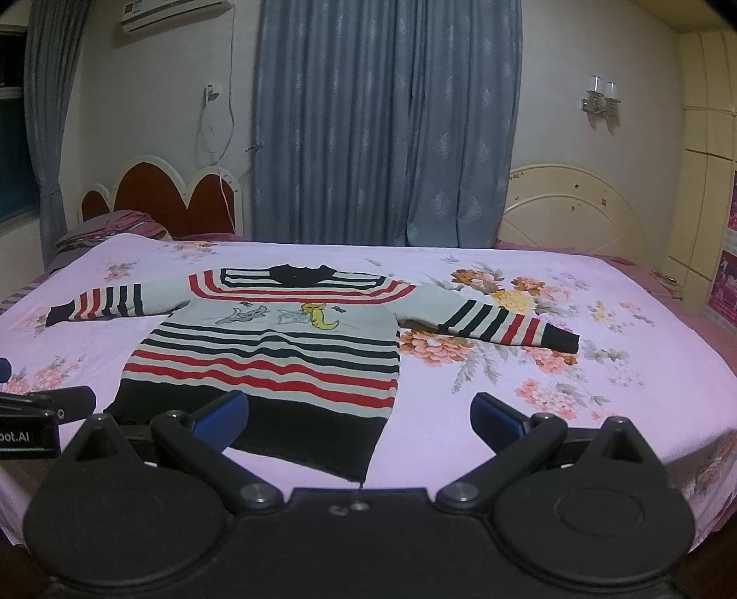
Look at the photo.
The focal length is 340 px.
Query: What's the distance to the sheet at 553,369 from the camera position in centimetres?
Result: 48
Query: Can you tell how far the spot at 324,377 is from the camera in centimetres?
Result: 45
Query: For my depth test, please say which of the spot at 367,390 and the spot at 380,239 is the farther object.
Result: spot at 380,239
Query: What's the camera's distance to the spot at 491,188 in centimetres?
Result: 169
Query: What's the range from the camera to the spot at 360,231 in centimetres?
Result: 189
